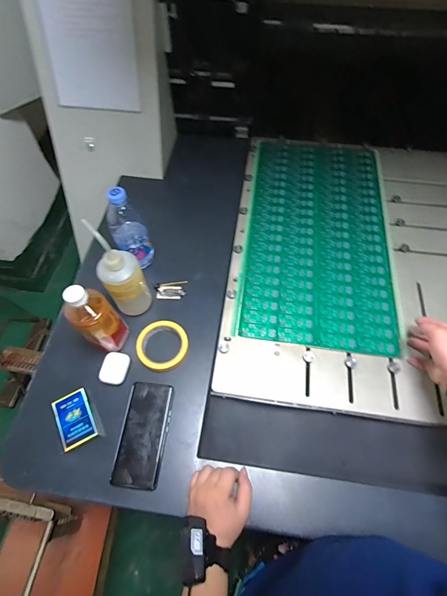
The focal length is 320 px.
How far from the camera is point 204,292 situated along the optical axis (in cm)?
69.9

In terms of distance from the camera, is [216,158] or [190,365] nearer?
[190,365]

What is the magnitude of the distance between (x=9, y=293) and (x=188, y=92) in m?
1.202

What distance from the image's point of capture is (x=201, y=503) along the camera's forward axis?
467 millimetres

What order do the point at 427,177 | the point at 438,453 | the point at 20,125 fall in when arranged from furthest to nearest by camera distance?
1. the point at 20,125
2. the point at 427,177
3. the point at 438,453

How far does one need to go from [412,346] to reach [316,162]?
54.7 centimetres

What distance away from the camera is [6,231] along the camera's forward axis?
138.2 centimetres

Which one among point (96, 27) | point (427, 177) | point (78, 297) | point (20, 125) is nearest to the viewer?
point (78, 297)

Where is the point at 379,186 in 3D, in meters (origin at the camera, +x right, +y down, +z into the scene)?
(0.410, -0.292, 0.832)

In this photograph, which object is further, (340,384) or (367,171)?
(367,171)

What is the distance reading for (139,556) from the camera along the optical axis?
3.730ft

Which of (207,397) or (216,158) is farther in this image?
(216,158)

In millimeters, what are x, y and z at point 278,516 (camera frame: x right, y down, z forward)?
(87, 342, 495)

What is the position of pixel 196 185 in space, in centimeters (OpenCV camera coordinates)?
(-7.3, -30.8, 86.5)

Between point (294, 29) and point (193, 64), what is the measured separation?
394 mm

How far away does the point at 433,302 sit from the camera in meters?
0.664

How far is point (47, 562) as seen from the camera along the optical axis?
0.691 m

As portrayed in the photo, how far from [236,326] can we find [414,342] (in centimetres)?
34.5

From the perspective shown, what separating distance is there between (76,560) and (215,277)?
724 mm

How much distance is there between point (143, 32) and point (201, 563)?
38.52 inches

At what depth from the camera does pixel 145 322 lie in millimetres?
653

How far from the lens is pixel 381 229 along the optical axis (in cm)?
75.9

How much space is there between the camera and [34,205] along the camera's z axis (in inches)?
59.35
